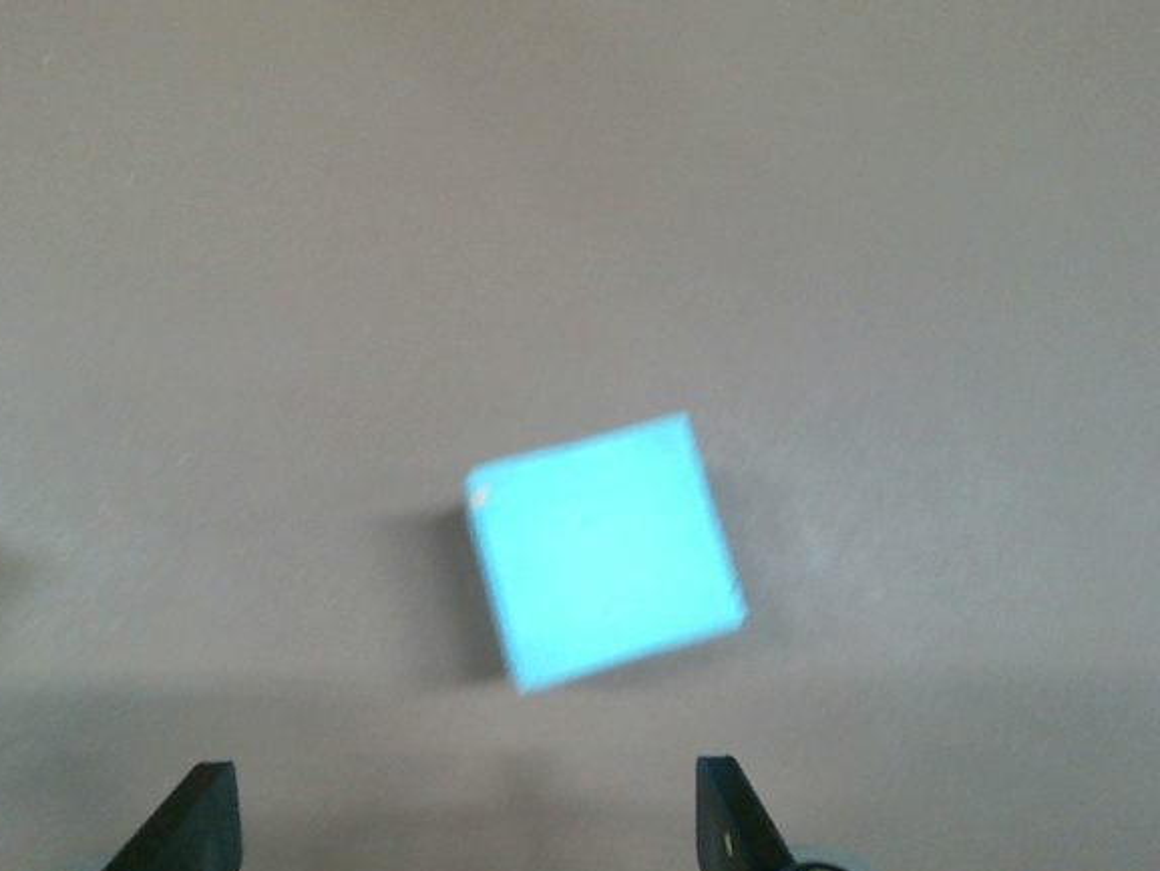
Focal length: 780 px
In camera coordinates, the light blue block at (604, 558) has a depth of 20.7 cm.
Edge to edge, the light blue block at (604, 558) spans 6.4 cm.
